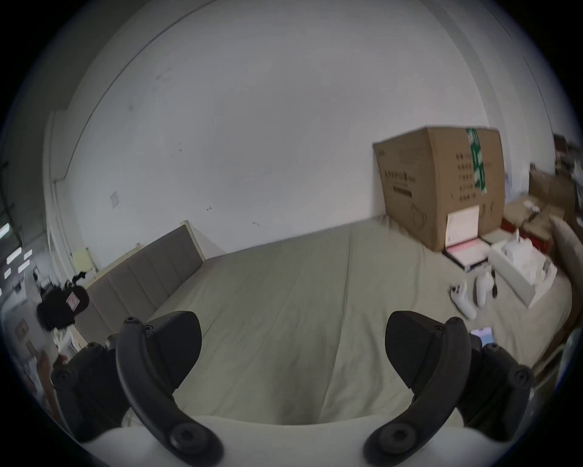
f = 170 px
1. Of pixel (411, 218) and pixel (248, 329), which is a longer way from the camera? Answer in a sentence.
Checking pixel (411, 218) against pixel (248, 329), the farther from the camera turns out to be pixel (411, 218).
2. In this picture, how far from the camera is pixel (355, 151)? Answer in a sentence.
Pixel (355, 151) is at a depth of 0.994 metres.
3. Identify the one closer to the camera: pixel (271, 354) or pixel (180, 234). Answer in a sentence.
Measured from the camera, the closer of pixel (271, 354) and pixel (180, 234) is pixel (271, 354).
4. Give me the range from the camera to pixel (267, 231). Answer in a sentence.
From where the picture was taken, pixel (267, 231) is about 1.259 metres away.
5. Distance of pixel (295, 213) from the lens? Answer in a sentence.
The picture puts pixel (295, 213) at a depth of 1.190 metres.
6. How far is pixel (295, 213) away from pixel (180, 234)? Answer in a sentence.
The distance from pixel (295, 213) to pixel (180, 234) is 0.911 metres.
